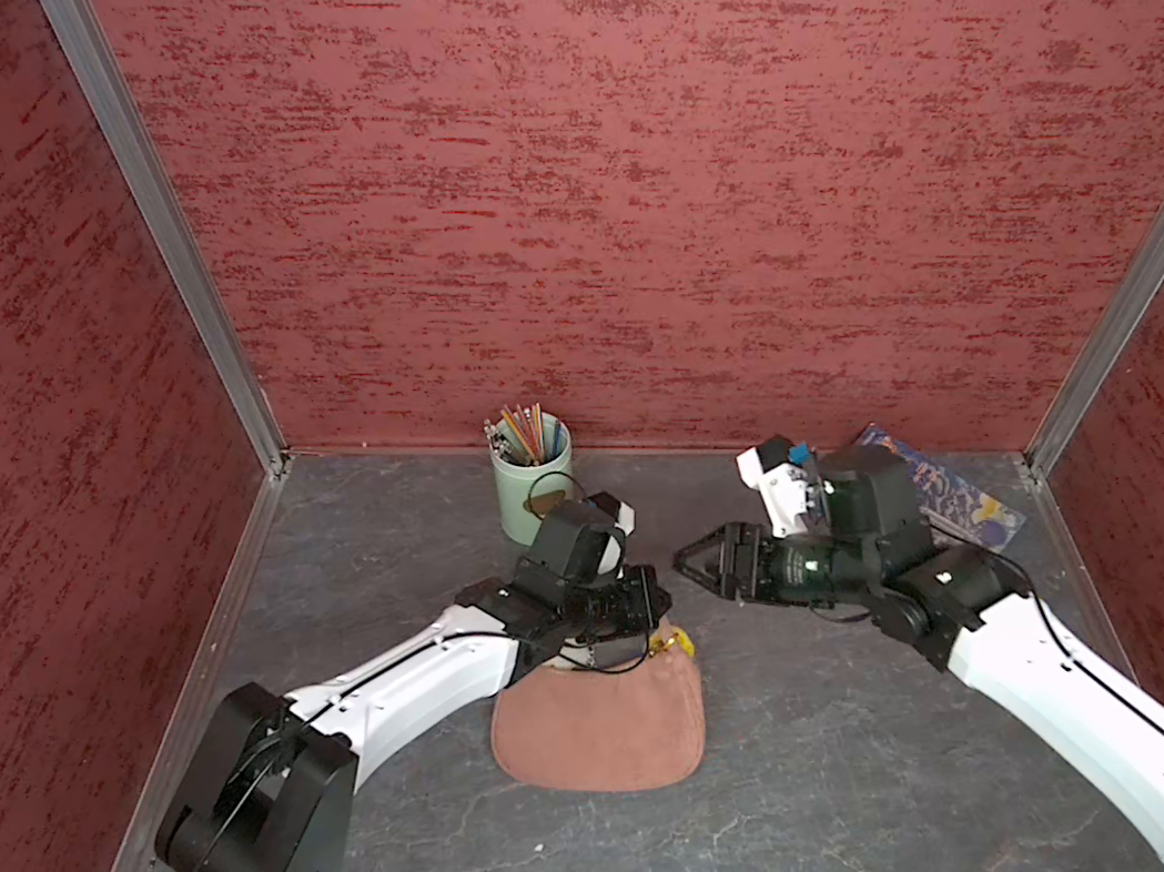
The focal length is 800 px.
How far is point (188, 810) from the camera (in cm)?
47.5
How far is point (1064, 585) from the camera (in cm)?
110.1
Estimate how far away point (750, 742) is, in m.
0.94
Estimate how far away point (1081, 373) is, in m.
1.12
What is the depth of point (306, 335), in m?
1.11
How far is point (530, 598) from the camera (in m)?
0.68
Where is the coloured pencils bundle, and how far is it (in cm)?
(529, 434), 106.0 cm
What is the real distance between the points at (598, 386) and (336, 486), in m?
0.42
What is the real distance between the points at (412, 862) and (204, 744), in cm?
44.0
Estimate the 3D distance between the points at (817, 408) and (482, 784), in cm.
71.8
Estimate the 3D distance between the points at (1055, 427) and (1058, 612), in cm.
30.8
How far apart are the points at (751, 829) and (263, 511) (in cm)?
84.5
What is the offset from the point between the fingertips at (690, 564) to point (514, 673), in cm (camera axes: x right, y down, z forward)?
-15.1, 8.2, -12.1
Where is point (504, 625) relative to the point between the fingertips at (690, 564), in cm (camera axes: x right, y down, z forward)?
-15.7, 4.2, -13.5
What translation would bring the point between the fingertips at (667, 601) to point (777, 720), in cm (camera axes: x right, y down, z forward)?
13.5, 14.9, 8.1
